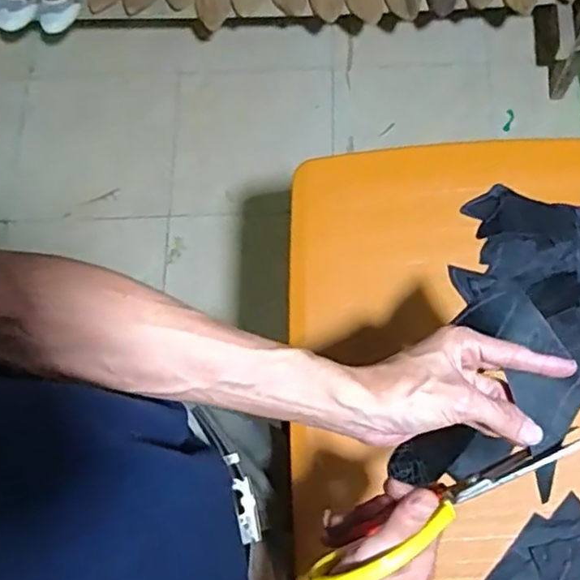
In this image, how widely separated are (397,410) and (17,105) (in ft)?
5.547

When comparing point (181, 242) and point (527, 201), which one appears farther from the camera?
point (181, 242)

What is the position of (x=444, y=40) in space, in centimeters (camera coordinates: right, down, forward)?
(41.5, -66.7, 165.4)

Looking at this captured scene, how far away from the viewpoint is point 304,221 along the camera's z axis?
721mm

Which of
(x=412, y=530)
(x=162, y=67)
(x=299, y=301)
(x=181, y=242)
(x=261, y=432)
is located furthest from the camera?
(x=162, y=67)

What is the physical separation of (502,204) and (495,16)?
115.8 centimetres

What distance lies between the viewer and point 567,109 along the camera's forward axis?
1.538 meters

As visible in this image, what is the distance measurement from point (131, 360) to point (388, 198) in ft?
1.380

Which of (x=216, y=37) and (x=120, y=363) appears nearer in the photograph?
(x=120, y=363)

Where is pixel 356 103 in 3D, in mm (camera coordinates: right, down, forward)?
(178, -488, 1643)

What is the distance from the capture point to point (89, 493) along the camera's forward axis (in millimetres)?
291

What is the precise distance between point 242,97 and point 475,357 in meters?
1.356

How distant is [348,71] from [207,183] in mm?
472

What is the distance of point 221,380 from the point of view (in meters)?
0.423

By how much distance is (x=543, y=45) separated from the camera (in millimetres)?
1497

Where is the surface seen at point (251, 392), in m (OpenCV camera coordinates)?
(-0.024, 0.067, 0.424)

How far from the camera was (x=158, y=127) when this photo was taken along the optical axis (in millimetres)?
1704

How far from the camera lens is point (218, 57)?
175.8 centimetres

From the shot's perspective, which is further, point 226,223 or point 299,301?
point 226,223

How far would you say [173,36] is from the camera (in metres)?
1.766

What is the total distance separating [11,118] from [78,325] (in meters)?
1.566

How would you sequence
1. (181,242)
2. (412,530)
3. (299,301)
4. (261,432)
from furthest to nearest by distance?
(181,242) → (261,432) → (299,301) → (412,530)

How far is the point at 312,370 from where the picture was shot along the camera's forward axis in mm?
425
